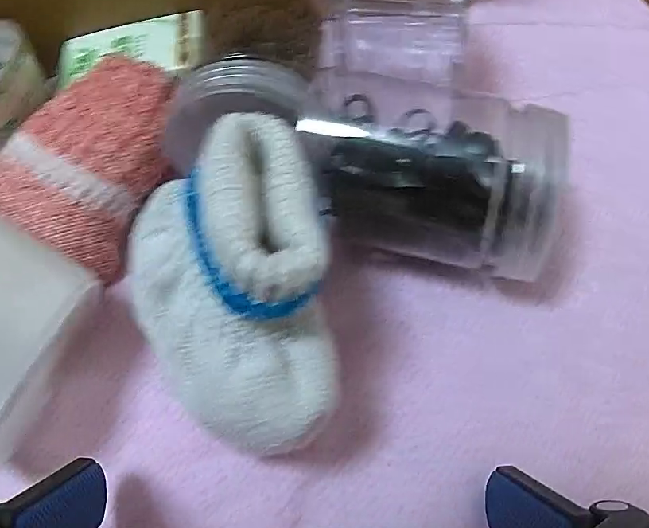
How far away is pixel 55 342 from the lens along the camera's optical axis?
139mm

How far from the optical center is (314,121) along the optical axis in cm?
16.4

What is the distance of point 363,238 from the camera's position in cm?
17.2

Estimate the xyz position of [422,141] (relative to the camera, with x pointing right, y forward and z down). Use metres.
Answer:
(0.027, 0.158, -0.034)

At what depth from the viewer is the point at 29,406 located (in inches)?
5.25

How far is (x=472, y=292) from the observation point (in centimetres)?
18.0

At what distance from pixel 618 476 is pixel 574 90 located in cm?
16.3

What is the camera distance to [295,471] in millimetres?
152

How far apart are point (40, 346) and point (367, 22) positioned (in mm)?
132

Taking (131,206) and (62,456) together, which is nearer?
(62,456)

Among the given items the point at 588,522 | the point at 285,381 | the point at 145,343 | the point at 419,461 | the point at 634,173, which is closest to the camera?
the point at 588,522

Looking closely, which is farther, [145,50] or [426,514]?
[145,50]

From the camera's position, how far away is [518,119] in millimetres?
157

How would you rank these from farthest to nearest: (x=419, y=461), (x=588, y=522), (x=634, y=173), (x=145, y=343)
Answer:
(x=634, y=173)
(x=145, y=343)
(x=419, y=461)
(x=588, y=522)

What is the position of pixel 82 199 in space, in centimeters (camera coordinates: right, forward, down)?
(-7.5, 17.3, -2.1)

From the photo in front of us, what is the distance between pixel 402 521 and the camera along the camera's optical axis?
0.143m

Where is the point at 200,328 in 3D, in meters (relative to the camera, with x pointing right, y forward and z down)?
(-0.028, 0.131, 0.014)

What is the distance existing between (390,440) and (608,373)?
7.1cm

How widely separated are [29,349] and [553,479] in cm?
14.3

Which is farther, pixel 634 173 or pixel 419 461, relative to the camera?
pixel 634 173

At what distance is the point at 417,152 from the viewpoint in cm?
15.8

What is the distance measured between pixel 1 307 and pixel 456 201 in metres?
0.122

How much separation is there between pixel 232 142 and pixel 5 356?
7.6 cm
